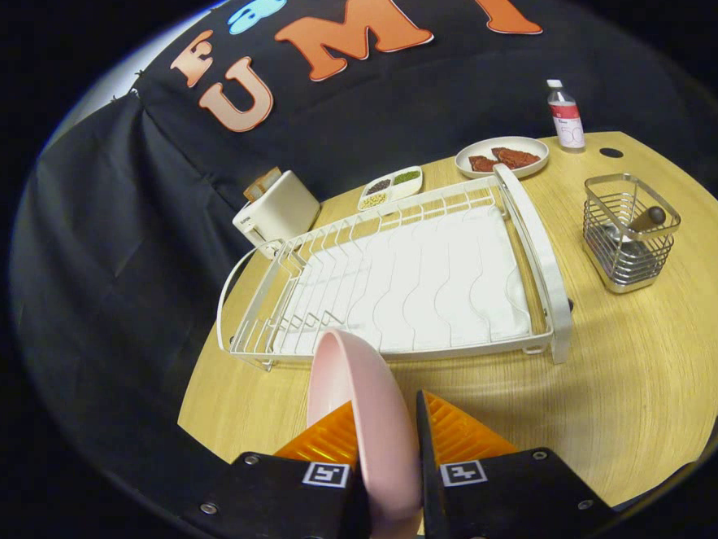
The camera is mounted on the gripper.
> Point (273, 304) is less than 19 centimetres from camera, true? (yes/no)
No.
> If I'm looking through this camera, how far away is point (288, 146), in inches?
Somewhere near 27.6 inches.
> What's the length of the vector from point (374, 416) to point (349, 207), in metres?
Looks like 0.574 metres.
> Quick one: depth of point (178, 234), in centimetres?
Estimated at 78.7 centimetres.
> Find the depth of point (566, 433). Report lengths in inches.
Somewhere near 4.5 inches.
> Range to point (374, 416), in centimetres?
The depth is 9.3 centimetres.
